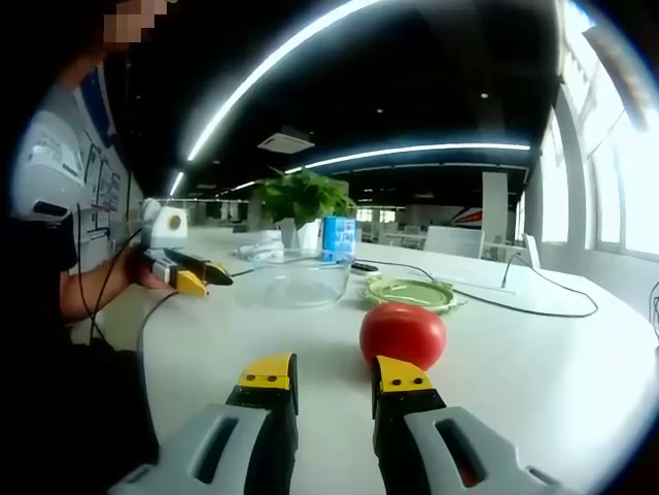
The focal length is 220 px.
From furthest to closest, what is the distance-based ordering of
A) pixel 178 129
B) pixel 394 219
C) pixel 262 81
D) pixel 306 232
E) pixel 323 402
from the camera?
pixel 394 219 > pixel 178 129 > pixel 262 81 > pixel 306 232 > pixel 323 402

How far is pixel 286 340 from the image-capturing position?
20.4 cm

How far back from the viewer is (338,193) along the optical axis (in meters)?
0.734

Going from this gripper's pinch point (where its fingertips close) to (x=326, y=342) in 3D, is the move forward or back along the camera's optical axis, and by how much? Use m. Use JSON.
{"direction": "forward", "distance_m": 0.080}

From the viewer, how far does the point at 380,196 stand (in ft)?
19.728

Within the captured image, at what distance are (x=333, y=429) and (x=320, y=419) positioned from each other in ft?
0.038

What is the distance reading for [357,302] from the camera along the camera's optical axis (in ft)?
1.085

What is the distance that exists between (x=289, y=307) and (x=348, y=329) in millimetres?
95

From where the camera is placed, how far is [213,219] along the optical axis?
507.6cm

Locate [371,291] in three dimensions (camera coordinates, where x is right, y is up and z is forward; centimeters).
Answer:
(5.2, -6.2, 35.5)

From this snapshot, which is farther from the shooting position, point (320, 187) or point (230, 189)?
point (230, 189)

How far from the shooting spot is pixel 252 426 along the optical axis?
0.045m

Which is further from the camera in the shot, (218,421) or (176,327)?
(176,327)

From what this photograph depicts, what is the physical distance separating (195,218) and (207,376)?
6.138m

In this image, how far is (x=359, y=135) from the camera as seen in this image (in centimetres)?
376.9

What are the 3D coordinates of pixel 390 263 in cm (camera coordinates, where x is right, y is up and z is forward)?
(16.5, -3.1, 69.5)

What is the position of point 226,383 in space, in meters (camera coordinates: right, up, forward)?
(-0.085, -0.097, 0.126)

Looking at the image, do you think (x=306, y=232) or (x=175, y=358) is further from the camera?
(x=306, y=232)

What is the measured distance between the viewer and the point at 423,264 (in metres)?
0.719

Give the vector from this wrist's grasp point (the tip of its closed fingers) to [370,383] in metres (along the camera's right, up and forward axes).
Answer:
(0.012, -0.045, 0.020)

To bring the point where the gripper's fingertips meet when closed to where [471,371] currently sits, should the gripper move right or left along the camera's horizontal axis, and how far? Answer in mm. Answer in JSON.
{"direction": "right", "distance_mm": 106}

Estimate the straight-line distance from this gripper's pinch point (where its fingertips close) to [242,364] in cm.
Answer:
10.4

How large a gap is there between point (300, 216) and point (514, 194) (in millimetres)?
5942

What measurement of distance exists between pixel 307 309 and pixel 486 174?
19.807 feet

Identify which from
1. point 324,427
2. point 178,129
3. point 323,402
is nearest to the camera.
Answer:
point 324,427

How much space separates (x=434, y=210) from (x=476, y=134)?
8.950 ft

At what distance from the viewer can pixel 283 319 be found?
0.254 m
